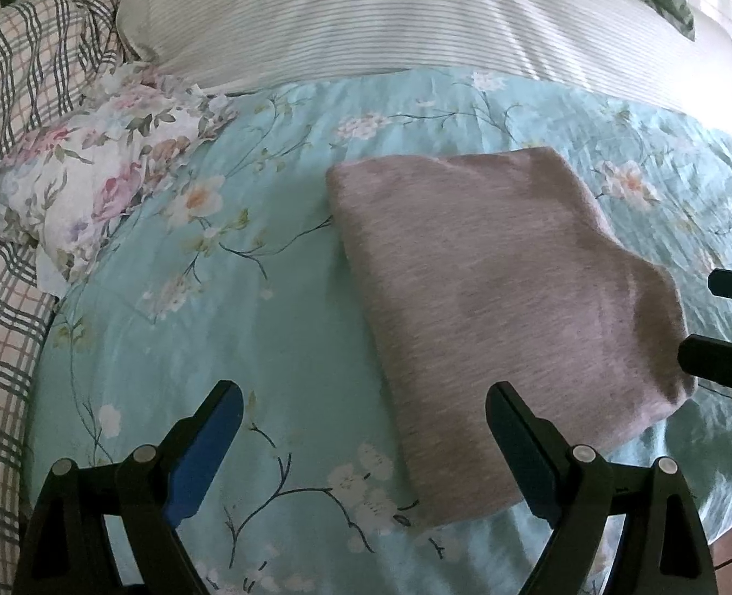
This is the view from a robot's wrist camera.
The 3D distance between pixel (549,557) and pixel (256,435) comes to 200 mm.
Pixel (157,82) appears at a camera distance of 445 mm.
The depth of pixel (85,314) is 287 mm.
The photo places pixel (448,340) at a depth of 189 mm.
